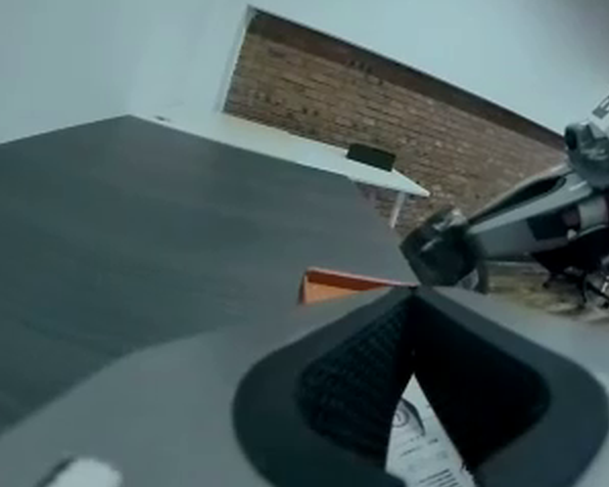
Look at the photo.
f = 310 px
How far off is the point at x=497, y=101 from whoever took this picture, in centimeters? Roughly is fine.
175 cm.
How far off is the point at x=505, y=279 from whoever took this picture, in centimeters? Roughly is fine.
219 cm.
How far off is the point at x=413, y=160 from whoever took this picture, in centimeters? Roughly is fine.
201 cm.
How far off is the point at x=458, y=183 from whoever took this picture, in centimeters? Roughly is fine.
213 cm.
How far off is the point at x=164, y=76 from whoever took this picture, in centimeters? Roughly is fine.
112 cm.
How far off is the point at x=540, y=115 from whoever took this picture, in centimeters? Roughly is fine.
182 cm.
